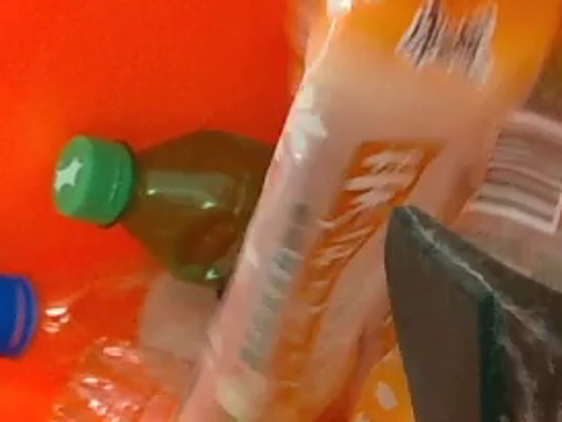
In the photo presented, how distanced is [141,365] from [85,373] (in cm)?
2.1

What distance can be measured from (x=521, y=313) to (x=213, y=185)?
0.691ft

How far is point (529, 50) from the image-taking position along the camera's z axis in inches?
7.07

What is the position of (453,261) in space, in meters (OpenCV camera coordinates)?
(0.024, 0.007, 0.119)

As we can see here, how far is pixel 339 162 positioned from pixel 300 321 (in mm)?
43

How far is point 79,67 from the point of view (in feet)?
0.88

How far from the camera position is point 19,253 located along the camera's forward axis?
29.6 centimetres

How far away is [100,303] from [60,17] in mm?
112

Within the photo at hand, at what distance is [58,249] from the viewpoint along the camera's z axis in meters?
0.30

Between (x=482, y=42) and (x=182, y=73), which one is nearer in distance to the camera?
(x=482, y=42)

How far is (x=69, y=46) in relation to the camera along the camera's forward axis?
0.859ft

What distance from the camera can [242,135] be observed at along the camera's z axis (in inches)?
12.81

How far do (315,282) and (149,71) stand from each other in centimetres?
13.0

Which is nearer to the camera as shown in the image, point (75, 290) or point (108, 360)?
point (108, 360)

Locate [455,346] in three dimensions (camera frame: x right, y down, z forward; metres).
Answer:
(0.024, 0.019, 0.119)

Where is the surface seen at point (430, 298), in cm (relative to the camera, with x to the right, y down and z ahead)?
(2.3, 1.3, 13.0)

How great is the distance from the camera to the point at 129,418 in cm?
27.7

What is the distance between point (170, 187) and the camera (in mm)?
294

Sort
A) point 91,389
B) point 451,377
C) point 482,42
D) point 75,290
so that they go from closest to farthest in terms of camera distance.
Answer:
point 451,377 < point 482,42 < point 91,389 < point 75,290

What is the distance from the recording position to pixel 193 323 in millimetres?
297

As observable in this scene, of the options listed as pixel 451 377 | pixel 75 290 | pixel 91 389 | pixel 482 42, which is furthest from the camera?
pixel 75 290

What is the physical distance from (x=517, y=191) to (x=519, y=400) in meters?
0.12
